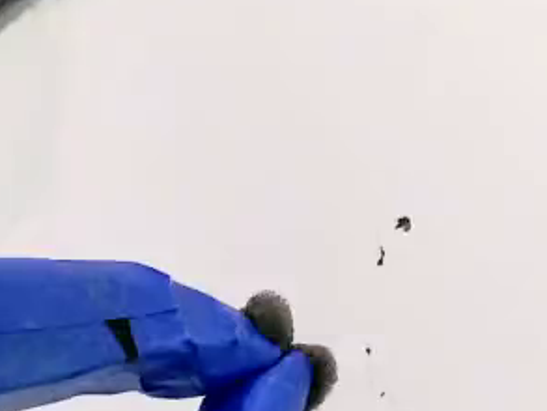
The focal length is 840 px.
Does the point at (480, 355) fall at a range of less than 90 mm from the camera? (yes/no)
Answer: No.
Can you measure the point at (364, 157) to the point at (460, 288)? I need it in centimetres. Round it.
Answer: 4 cm.
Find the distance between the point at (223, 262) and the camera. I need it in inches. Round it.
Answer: 8 in.
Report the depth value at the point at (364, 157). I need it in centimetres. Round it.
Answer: 20 cm.
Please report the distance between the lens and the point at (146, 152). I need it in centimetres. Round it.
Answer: 25 cm.
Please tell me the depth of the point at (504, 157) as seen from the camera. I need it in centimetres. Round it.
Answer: 17 cm.
